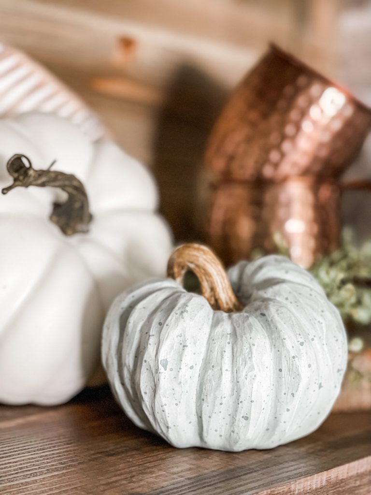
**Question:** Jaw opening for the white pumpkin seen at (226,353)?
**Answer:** 4 inches

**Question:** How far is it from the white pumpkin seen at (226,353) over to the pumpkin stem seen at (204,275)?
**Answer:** 2 inches

